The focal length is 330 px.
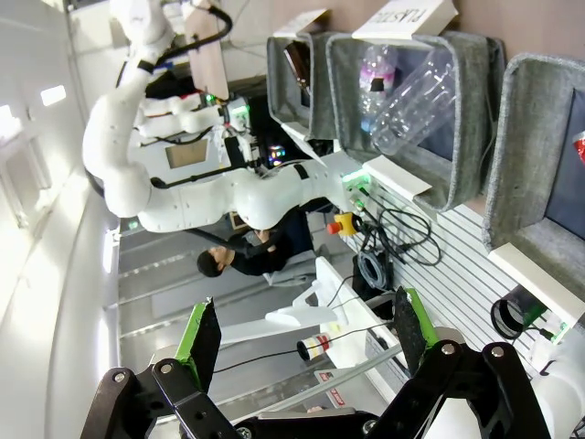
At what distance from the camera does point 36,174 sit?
237.5 cm

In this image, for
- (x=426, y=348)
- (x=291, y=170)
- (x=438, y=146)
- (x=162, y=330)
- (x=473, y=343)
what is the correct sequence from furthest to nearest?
1. (x=162, y=330)
2. (x=291, y=170)
3. (x=473, y=343)
4. (x=438, y=146)
5. (x=426, y=348)

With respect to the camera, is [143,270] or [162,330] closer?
[162,330]

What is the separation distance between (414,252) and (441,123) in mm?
483

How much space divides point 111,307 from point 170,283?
784 millimetres

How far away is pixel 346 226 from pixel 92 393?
2.568m

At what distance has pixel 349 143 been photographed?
596 millimetres

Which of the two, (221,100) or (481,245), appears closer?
(481,245)

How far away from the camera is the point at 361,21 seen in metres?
0.535

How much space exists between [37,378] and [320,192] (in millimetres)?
2183

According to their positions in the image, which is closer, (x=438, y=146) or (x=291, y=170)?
(x=438, y=146)

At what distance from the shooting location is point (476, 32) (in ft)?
1.093

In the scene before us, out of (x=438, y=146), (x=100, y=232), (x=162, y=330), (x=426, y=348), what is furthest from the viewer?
(x=100, y=232)

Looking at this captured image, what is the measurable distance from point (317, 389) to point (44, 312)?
7.616 feet

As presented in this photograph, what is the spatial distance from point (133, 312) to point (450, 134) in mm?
3649

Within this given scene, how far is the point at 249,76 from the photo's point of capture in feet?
7.198

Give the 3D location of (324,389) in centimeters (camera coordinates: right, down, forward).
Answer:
(8.0, 40.0, 74.8)

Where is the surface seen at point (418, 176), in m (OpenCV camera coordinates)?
(0.193, -0.074, 0.483)

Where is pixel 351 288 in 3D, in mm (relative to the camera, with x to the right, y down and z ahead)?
(194, 206, 1069)

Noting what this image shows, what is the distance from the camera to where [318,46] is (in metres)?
0.563

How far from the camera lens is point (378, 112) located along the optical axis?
1.707 feet

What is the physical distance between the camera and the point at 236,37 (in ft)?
5.635

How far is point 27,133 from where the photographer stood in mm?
2266
